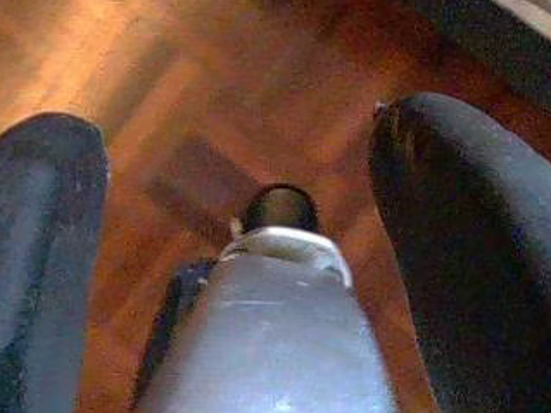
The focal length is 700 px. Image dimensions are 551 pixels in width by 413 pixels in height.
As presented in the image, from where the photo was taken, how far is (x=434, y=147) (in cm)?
8.4

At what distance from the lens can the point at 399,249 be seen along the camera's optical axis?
0.338 feet

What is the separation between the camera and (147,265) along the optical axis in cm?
64.6

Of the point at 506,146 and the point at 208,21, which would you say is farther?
the point at 208,21

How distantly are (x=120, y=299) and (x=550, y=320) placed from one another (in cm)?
61.8

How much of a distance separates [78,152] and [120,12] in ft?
1.911

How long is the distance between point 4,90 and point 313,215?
12.19 inches

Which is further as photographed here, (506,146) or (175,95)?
(175,95)

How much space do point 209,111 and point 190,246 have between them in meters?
0.127

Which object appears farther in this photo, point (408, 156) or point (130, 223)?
point (130, 223)

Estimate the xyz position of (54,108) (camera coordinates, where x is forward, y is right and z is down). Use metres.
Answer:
(0.629, -0.207, -0.091)

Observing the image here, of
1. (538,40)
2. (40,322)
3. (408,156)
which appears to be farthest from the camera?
(538,40)

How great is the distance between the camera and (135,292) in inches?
25.53

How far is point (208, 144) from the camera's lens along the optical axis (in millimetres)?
639

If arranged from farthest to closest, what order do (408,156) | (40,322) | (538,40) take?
(538,40) → (408,156) → (40,322)

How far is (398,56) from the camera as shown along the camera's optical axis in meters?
0.636

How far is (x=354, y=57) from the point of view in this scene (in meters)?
0.635

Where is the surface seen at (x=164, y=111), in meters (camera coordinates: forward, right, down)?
(0.634, -0.104, -0.087)

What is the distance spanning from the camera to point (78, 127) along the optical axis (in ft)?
0.288

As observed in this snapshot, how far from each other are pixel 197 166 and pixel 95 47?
0.144 metres

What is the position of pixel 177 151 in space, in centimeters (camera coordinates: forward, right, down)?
(63.8, -9.4, -5.1)

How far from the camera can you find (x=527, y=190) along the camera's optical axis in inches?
2.76

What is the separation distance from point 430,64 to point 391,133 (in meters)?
0.564
